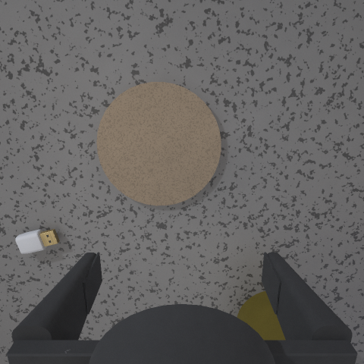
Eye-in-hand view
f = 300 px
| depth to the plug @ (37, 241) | 9.6 in. |
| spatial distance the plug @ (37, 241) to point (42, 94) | 4.6 in. |
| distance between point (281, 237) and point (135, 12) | 8.2 in. |
